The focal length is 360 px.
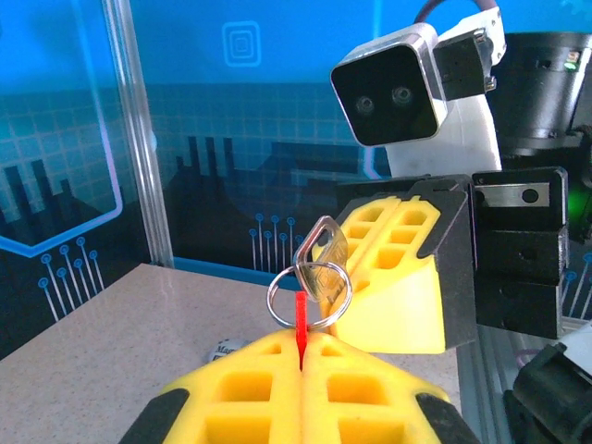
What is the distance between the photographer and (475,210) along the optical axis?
0.502 feet

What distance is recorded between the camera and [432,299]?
0.11m

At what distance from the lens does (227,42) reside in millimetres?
665

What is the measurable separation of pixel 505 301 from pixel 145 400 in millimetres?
514

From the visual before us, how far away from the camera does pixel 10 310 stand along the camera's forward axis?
590 mm

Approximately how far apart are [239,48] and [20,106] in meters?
0.37

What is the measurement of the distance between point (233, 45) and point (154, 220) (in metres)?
0.44

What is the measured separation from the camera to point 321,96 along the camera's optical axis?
0.65 m

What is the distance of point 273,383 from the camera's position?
0.07 meters

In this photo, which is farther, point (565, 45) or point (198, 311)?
point (198, 311)

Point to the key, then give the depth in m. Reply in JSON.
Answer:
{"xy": [324, 270], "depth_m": 0.111}

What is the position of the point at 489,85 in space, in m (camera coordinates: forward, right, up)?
(0.138, 0.075, 0.053)

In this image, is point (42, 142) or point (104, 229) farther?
point (104, 229)

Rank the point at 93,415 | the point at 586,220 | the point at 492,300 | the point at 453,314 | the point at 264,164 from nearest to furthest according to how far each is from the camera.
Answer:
1. the point at 453,314
2. the point at 492,300
3. the point at 586,220
4. the point at 93,415
5. the point at 264,164

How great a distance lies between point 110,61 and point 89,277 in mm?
436

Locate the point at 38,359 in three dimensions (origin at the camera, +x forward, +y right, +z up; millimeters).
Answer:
(580, -419, -225)

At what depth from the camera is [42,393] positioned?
51.9 centimetres

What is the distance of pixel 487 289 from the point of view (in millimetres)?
154
